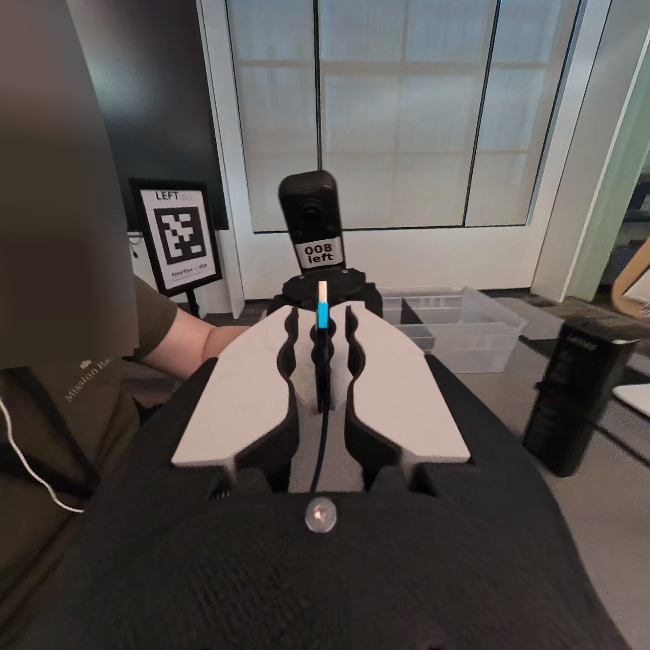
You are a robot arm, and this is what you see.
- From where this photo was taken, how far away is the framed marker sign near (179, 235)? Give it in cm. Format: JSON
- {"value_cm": 80.2}
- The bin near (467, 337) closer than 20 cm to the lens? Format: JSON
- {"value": false}
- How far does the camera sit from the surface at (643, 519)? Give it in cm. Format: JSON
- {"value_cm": 25.4}
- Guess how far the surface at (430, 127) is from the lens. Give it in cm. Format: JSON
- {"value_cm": 259.9}
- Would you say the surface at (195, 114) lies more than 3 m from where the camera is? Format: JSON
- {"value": false}
